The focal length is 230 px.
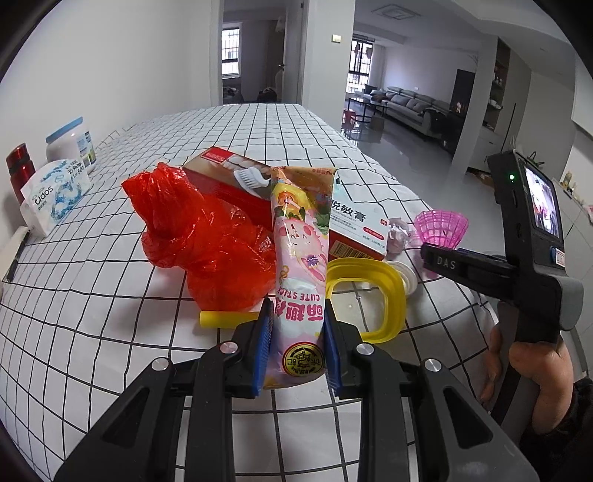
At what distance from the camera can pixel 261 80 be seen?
14.235 ft

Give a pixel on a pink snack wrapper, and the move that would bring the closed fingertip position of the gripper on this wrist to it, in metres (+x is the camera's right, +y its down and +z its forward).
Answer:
[301, 274], offset (0.002, -0.022, -0.026)

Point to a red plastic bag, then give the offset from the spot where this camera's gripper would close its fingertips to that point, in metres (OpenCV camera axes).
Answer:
(208, 241), offset (-0.060, -0.039, 0.016)

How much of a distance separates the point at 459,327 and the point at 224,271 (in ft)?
0.72

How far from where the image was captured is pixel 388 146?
288.0cm

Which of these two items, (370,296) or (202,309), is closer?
(202,309)

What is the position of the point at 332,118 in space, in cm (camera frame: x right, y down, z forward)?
(35.9, -131.1, 202.4)

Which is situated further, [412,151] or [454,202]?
[412,151]

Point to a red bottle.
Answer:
(19, 169)

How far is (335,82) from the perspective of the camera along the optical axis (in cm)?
172.9

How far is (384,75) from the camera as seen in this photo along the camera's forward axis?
4.89m

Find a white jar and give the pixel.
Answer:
[72,143]

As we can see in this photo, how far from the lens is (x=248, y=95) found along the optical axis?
14.775 feet

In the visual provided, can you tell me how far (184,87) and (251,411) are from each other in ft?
7.17

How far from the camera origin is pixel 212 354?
7.1 cm

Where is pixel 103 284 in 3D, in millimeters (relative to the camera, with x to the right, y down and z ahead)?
(-209, 39, 179)

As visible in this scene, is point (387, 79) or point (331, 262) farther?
point (387, 79)

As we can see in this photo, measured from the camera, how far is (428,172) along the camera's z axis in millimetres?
2357

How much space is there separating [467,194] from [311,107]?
2.05m

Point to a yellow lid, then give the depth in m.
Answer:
(367, 293), 0.199 m

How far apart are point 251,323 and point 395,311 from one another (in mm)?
120

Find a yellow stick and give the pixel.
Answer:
[222,319]

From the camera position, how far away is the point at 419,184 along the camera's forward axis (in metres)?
2.07
